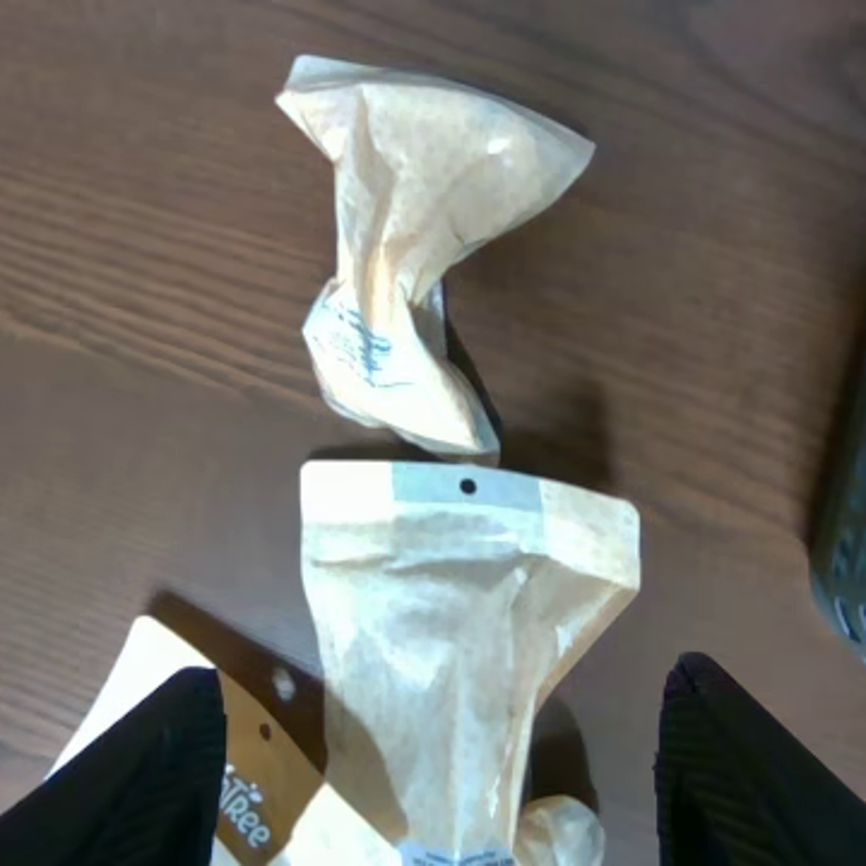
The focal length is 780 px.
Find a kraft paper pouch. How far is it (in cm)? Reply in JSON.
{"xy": [453, 164], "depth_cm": 34.8}
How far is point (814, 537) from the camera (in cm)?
37.1
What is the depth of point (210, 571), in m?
0.375
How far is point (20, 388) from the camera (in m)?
0.385
